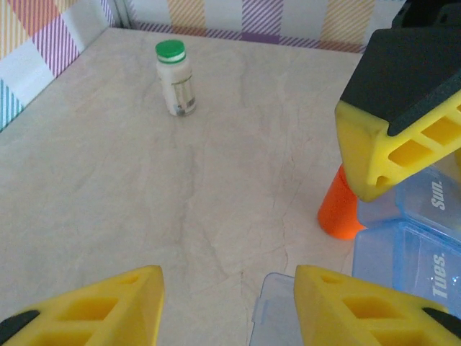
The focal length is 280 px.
If the orange bottle at (338, 213) is struck on the side facing toward the whitish bottle at (176, 76), which way does it get knocked from the camera's view, right or left?
Right.
Would the whitish bottle at (176, 76) have to move rightward in the image to sit directly above or below the orange bottle at (338, 213)?
Yes.
